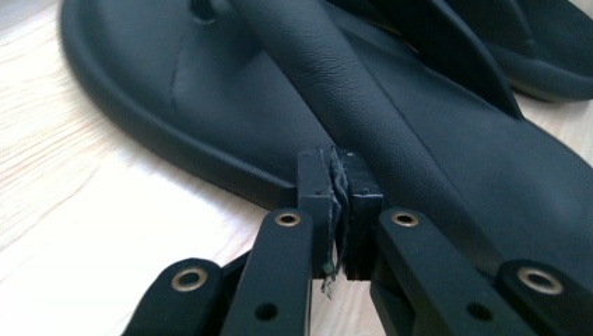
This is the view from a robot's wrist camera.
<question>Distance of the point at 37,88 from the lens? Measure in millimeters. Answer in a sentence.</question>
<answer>The point at 37,88 is at a depth of 130 millimeters.</answer>
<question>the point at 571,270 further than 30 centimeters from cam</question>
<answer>No</answer>
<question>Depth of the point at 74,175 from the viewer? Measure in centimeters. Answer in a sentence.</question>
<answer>The point at 74,175 lies at roughly 12.0 centimeters from the camera.</answer>
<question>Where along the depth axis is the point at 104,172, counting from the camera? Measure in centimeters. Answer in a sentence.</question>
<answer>The point at 104,172 lies at roughly 12.3 centimeters from the camera.</answer>
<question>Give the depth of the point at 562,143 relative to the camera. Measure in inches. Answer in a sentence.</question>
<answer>The z-distance from the camera to the point at 562,143 is 7.4 inches.</answer>
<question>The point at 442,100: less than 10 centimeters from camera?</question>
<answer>No</answer>
